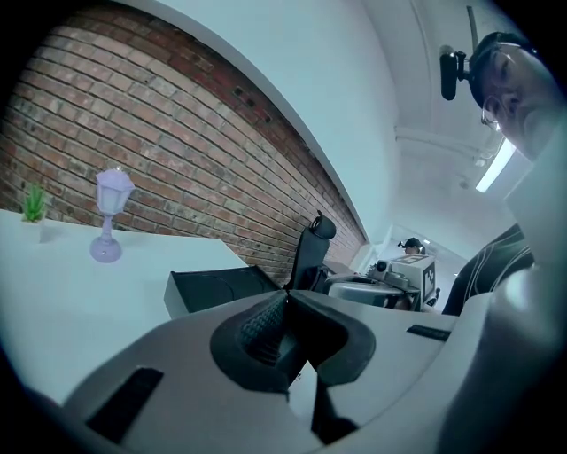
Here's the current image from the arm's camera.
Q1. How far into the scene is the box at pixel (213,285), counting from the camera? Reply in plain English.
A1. Measured from the camera, the box at pixel (213,285) is 221 millimetres away.

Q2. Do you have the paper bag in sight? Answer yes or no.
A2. no

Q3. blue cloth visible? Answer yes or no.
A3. no

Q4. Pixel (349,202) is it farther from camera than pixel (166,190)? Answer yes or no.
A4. yes

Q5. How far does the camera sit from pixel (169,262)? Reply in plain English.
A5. Pixel (169,262) has a depth from the camera of 274 millimetres.

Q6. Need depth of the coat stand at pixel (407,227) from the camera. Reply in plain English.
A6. I'd need a view that shows the coat stand, and this one doesn't.

